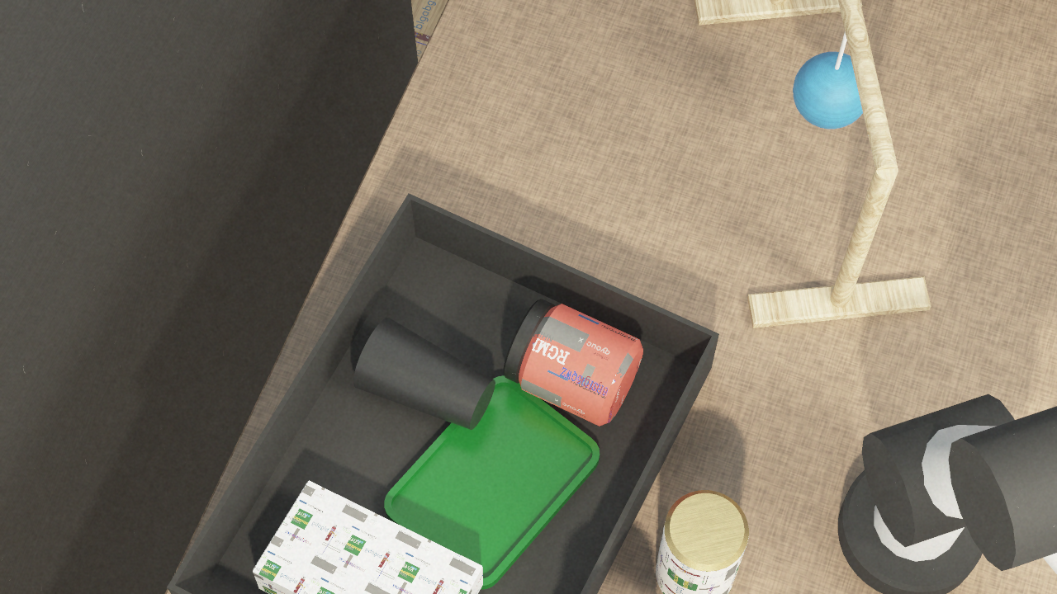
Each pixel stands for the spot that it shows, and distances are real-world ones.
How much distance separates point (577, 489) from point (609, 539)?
0.331 feet

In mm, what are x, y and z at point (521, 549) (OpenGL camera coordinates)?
(-6, -211, -1478)

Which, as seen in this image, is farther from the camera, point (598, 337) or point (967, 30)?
point (967, 30)

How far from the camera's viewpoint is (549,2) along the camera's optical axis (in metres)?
1.729

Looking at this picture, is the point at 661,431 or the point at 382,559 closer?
the point at 382,559

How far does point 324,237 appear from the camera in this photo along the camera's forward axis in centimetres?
243.5

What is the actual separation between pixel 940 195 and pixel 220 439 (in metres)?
1.047

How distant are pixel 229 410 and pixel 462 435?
2.672 ft

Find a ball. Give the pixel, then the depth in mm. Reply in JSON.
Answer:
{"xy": [827, 91], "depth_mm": 1496}

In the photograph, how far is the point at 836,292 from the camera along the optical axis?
1553mm

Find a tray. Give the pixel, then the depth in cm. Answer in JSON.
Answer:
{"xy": [495, 480], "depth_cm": 151.3}

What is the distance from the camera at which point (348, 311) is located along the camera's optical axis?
4.999 ft

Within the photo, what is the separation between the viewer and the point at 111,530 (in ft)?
6.543

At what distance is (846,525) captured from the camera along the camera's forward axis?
1.466m

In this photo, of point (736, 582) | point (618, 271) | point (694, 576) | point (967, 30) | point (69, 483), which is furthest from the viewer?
point (69, 483)

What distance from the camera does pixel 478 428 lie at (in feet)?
5.030

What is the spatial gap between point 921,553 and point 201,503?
1.138 m

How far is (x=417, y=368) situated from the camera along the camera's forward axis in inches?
58.80

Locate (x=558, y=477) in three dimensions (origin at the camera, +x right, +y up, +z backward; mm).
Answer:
(26, -155, -1514)
